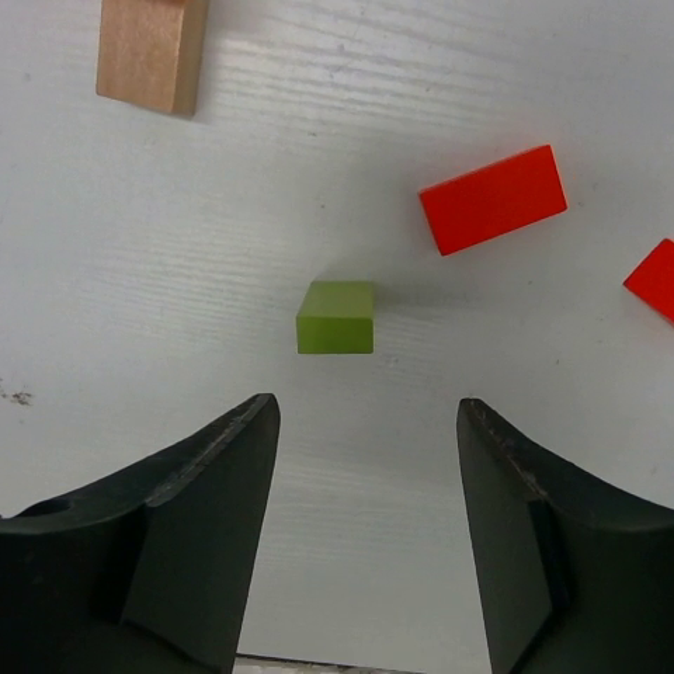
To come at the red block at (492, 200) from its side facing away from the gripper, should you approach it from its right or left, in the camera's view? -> Right
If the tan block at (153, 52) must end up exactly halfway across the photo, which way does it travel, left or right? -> Right
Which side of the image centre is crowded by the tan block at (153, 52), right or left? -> Left
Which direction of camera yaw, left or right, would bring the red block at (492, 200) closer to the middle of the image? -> Right
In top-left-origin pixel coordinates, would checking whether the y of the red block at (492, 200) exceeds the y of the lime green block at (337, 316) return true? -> No
